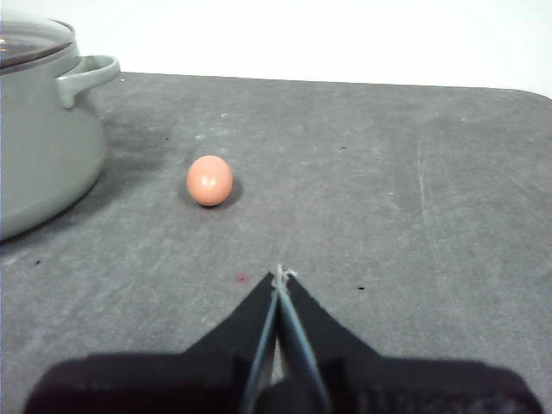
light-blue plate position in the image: Not found
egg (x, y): (209, 179)
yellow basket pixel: Not in view
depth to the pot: 0.295 m
